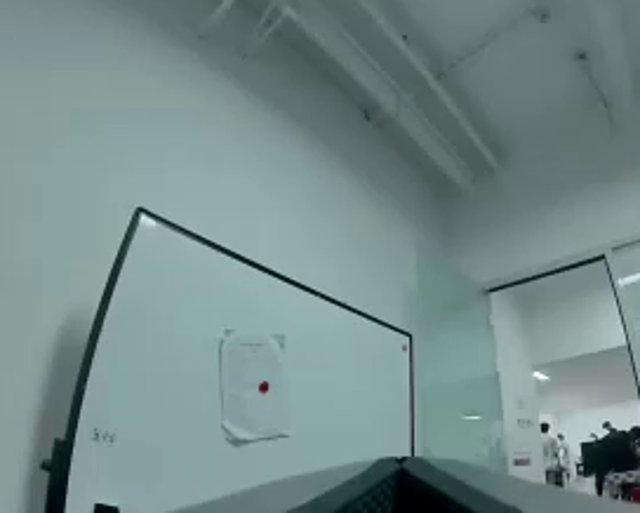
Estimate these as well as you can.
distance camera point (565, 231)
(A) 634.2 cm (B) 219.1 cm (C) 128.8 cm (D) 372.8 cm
B
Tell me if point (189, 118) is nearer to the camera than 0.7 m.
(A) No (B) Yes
A
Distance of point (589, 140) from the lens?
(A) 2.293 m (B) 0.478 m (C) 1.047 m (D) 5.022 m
A
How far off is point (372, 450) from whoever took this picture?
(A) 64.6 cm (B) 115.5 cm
B
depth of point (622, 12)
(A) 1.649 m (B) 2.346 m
A
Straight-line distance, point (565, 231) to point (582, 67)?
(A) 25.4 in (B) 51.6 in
B
